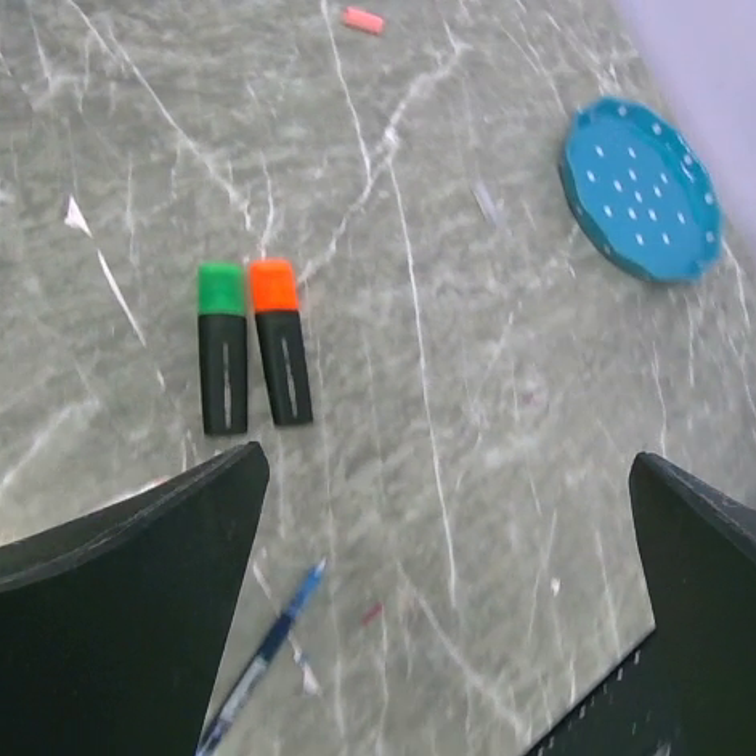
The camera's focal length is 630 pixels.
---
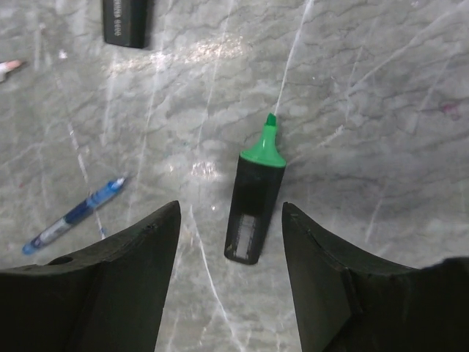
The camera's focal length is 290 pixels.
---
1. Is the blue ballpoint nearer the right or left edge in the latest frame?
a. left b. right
a
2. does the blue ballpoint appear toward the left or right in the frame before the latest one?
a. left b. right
a
